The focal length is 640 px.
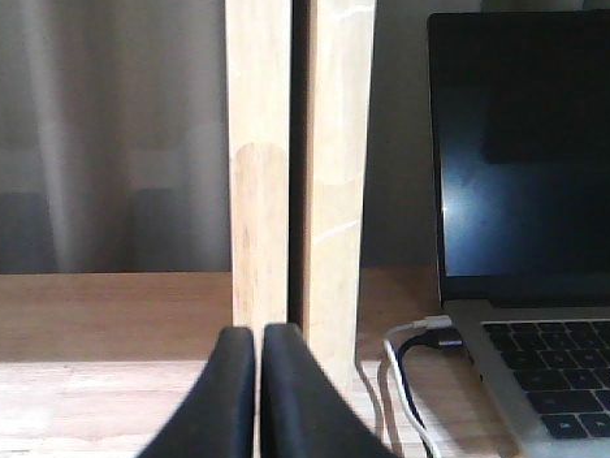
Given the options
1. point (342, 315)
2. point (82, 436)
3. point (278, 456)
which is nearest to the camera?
point (278, 456)

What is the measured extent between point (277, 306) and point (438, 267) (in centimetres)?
27.2

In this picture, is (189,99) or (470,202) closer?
(470,202)

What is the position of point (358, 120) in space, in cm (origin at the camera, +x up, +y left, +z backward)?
(3.3, -1.6, -19.6)

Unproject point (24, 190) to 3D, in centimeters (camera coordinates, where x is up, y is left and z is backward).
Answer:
(3.5, 25.3, -56.5)

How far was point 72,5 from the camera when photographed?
1.692 feet

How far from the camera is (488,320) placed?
448mm

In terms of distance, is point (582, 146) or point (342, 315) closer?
point (342, 315)

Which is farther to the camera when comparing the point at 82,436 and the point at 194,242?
the point at 194,242

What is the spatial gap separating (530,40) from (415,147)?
0.128 meters

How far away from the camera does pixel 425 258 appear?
0.595 metres

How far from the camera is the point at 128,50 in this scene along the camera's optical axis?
1.753 ft

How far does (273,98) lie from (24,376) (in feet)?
1.030

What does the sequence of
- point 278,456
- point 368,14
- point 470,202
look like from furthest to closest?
point 470,202 → point 368,14 → point 278,456

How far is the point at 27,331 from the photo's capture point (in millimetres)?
463

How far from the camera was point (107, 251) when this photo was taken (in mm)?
594

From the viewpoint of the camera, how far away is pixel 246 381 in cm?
9.1

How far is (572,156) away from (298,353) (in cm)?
43.4

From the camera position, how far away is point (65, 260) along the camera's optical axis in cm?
59.2

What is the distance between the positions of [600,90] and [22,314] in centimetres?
45.8

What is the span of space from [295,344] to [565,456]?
0.924 feet

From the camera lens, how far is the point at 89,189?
570mm

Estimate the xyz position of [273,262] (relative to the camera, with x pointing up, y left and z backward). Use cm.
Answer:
(-1.1, 1.0, -20.9)
